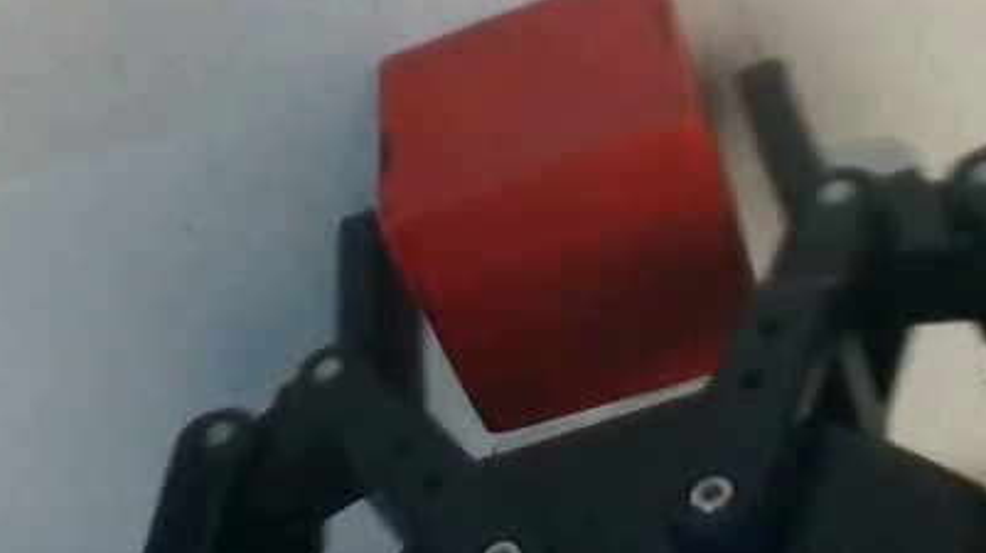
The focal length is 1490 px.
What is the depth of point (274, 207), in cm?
28.0
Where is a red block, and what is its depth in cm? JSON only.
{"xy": [556, 210], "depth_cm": 21.2}
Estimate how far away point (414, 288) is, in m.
0.22
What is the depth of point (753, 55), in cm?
25.5
